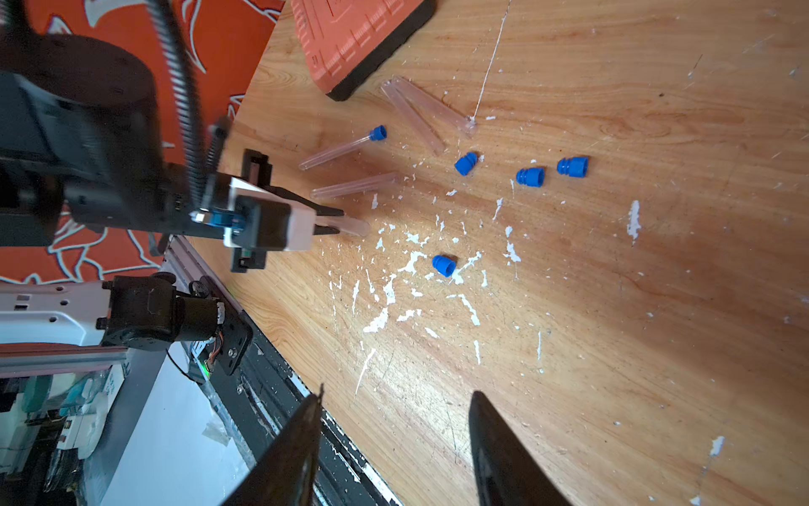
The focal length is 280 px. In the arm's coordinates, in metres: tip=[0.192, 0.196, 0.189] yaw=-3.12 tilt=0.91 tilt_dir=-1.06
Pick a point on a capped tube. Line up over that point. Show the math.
Capped tube: at (336, 152)
Spot straight below the gripper: (506, 371)
Gap right in the picture ≈ -0.209 m
Gap up in the picture ≈ 0.272 m
Picture right, in the arm's axes = (cos(yaw), sin(yaw)) = (cos(-3.12), sin(-3.12)) = (-1.000, -0.022)
Picture up, in the arm's axes = (-sin(yaw), cos(yaw)) = (0.022, -1.000)
Move = gap right × picture right + gap up × picture up = -0.209 × (-1.000, -0.022) + 0.272 × (0.022, -1.000) = (0.215, -0.267) m
Goal = tip + move = (0.192, 0.196) + (0.215, -0.267) = (0.407, -0.071) m
Length of the move = √(0.215² + (-0.267)²) = 0.343 m
Lined up to begin with (within 0.02 m)? 0.343 ≥ 0.02, so no
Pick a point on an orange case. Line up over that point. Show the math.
Orange case: at (359, 39)
Spot straight below the gripper: (506, 371)
Gap right in the picture ≈ -0.133 m
Gap up in the picture ≈ 0.374 m
Picture right, in the arm's axes = (cos(yaw), sin(yaw)) = (cos(-3.12), sin(-3.12)) = (-1.000, -0.022)
Picture up, in the arm's axes = (-sin(yaw), cos(yaw)) = (0.022, -1.000)
Move = gap right × picture right + gap up × picture up = -0.133 × (-1.000, -0.022) + 0.374 × (0.022, -1.000) = (0.141, -0.371) m
Goal = tip + move = (0.192, 0.196) + (0.141, -0.371) = (0.333, -0.175) m
Length of the move = √(0.141² + (-0.371)²) = 0.397 m
Lined up to begin with (within 0.02 m)? 0.397 ≥ 0.02, so no
